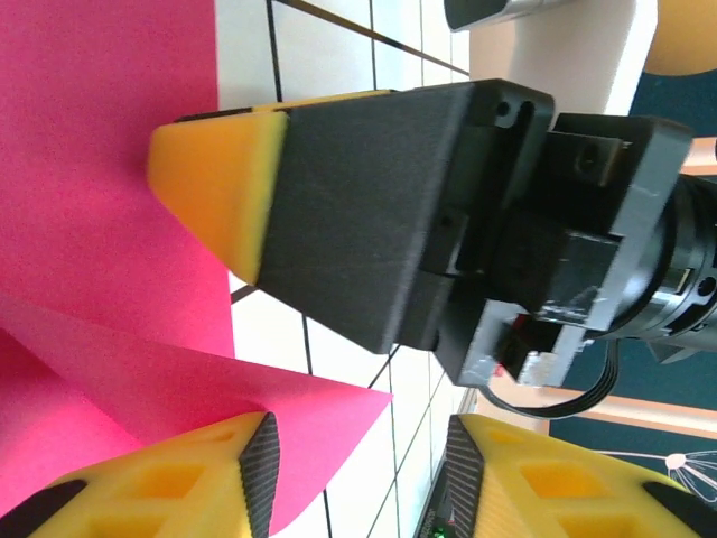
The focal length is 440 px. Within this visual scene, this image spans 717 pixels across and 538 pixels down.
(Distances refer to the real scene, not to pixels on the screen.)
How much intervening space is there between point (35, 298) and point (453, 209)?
8.9 cm

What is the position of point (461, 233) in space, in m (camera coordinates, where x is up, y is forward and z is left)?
(0.008, 0.093, -0.022)

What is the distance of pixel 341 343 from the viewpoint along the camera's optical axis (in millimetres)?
230

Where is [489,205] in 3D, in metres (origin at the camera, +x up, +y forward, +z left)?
(0.014, 0.096, -0.029)

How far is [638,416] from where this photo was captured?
0.595m

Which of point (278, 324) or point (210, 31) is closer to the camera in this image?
point (210, 31)

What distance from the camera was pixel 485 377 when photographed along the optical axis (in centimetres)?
10.4

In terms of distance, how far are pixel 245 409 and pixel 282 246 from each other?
36mm

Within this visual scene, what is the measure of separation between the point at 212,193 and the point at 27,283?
42 mm

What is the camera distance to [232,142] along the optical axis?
0.282 feet

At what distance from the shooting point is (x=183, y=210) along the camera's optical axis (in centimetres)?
9.7

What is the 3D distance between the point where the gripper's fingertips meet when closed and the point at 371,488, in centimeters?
21.9

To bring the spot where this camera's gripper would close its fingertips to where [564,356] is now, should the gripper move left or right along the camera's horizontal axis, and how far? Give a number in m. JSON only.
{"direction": "right", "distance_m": 0.044}

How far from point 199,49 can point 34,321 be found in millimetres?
87

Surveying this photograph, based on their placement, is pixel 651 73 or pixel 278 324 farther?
pixel 651 73

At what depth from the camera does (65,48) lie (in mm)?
94

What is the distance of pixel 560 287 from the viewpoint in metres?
0.084

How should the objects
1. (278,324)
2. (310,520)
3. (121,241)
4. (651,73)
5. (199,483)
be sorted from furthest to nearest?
(651,73) → (310,520) → (278,324) → (121,241) → (199,483)

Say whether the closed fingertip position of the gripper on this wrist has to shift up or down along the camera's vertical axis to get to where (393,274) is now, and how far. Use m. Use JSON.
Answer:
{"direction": "up", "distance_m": 0.034}

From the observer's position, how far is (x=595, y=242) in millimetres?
83

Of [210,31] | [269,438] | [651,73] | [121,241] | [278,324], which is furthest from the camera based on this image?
[651,73]

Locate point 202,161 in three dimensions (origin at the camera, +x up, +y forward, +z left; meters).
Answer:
(0.023, 0.091, 0.032)

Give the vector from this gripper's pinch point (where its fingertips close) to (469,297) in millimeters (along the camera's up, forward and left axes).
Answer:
(28, 7, -24)

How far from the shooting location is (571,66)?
115 millimetres

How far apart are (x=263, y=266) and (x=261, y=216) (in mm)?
11

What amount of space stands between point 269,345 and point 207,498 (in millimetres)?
111

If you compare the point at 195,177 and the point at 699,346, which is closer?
the point at 195,177
